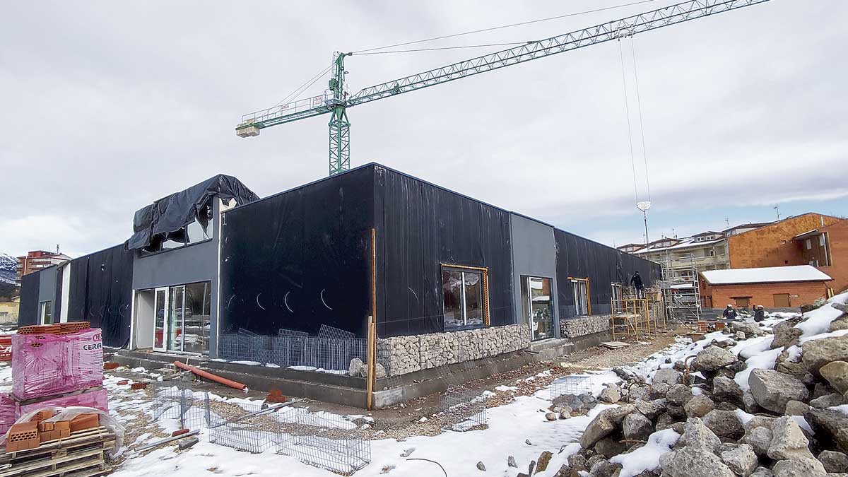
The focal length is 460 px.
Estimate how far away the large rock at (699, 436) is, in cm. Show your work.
Endpoints: (678, 442), (721, 442)
Real size ≈ 32.1 cm
Size in the image = 721 − 678 = 43 px
Depth = focal length × real size / size in the image = 460 × 32.1 / 43 = 343.4 cm
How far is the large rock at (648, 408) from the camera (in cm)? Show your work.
Endpoints: (635, 407), (665, 404)
Real size ≈ 30.3 cm
Size in the image = √((665 − 635)² + (407 − 404)²) = 30 px
Depth = focal length × real size / size in the image = 460 × 30.3 / 30 = 464.6 cm
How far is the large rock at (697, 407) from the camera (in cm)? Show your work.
Endpoints: (683, 406), (715, 406)
Real size ≈ 28.6 cm
Size in the image = 715 − 683 = 32 px
Depth = focal length × real size / size in the image = 460 × 28.6 / 32 = 411.1 cm
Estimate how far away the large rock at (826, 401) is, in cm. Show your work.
Endpoints: (810, 405), (847, 399)
Real size ≈ 28.7 cm
Size in the image = √((847 − 810)² + (405 − 399)²) = 37 px
Depth = focal length × real size / size in the image = 460 × 28.7 / 37 = 356.8 cm
